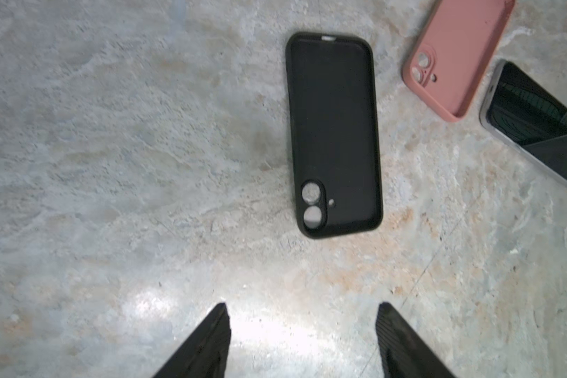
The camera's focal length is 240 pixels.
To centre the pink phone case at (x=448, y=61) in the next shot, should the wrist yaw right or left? right
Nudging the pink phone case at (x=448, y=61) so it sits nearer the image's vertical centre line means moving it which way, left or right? left
